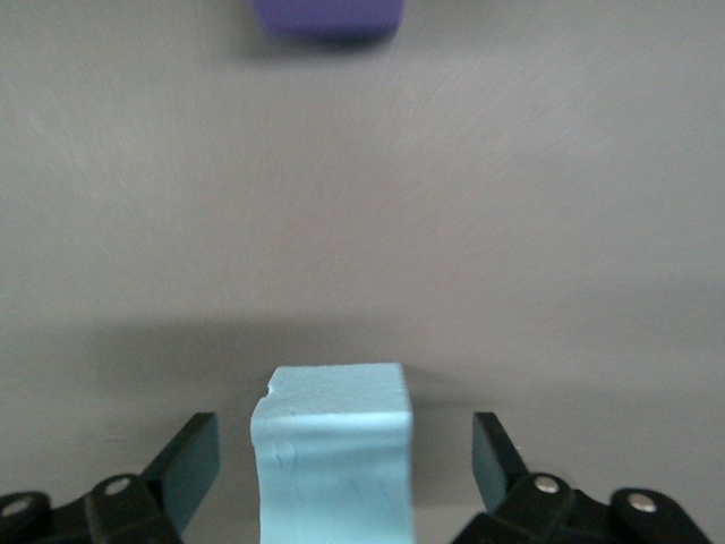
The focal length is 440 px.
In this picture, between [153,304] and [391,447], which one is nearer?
[391,447]

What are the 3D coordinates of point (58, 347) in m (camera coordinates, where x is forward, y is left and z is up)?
(0.208, 0.147, -0.035)

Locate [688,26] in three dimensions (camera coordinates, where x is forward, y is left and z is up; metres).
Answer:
(0.200, -0.148, 0.113)

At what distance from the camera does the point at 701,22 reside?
0.20 m

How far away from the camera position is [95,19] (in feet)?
0.63

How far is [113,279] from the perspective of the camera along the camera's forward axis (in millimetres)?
205

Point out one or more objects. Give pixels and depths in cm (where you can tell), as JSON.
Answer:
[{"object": "purple block", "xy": [326, 16]}, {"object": "blue block", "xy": [332, 455], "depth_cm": 15.3}]

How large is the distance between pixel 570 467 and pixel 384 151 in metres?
0.18

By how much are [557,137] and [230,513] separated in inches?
9.60

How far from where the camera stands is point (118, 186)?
0.20m

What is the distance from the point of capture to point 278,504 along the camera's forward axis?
0.507 feet

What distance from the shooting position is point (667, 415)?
220mm

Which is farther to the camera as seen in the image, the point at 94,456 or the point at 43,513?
the point at 94,456

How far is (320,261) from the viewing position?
0.21 m

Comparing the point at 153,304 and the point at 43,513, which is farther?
the point at 153,304

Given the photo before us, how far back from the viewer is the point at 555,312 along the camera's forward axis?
0.698ft

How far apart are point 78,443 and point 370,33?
24.0 cm
